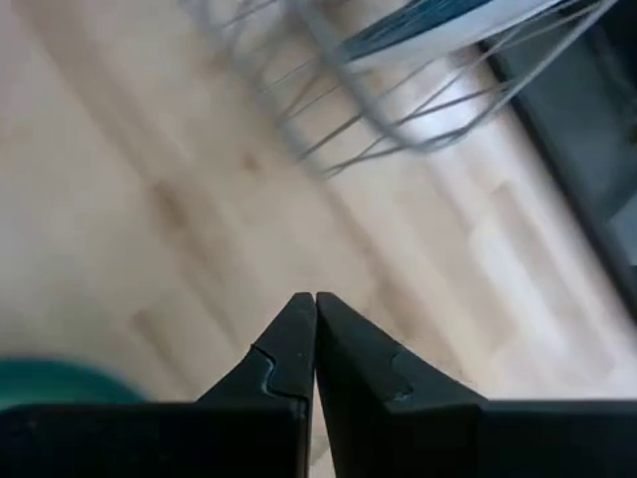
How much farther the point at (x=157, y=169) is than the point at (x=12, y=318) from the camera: 1.9 in.
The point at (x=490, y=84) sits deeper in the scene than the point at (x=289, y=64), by 4.0 in.
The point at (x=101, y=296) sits 9.9 in from the camera.
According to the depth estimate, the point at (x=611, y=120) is 79.3 in from the camera.
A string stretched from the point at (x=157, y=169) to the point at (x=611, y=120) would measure 90.0 in.
